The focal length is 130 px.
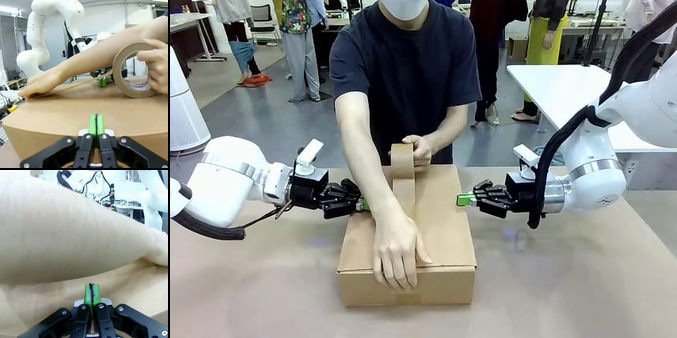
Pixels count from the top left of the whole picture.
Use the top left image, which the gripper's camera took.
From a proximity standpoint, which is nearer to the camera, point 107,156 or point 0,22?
point 107,156

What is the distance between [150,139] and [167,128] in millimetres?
28

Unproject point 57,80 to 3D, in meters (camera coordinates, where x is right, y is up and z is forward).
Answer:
(-0.062, 0.007, 0.284)

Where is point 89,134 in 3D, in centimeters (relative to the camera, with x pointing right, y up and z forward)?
(0.5, -4.6, 10.8)

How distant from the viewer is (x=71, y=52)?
382.8 centimetres

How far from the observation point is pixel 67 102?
26.0 centimetres

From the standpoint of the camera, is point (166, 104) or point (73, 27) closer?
point (166, 104)

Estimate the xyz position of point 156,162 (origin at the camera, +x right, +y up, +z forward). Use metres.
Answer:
(0.050, -0.056, 0.065)

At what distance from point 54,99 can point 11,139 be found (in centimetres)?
13.1

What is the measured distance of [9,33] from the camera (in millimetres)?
2937

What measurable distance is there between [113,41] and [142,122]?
0.189 meters

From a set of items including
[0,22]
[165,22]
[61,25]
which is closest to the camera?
[165,22]

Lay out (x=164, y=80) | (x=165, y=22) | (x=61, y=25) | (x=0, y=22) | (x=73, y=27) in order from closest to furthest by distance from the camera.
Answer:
(x=164, y=80), (x=165, y=22), (x=73, y=27), (x=0, y=22), (x=61, y=25)

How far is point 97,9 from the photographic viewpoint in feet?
11.433

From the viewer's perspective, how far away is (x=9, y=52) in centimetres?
300.6

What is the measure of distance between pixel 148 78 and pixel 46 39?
4116 mm

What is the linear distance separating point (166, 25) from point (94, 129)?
0.912ft

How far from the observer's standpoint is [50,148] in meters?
0.091

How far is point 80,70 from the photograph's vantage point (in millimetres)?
289

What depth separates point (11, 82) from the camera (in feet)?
8.449

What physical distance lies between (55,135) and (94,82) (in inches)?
10.47

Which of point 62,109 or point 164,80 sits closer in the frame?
point 164,80

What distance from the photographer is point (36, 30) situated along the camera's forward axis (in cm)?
64.7
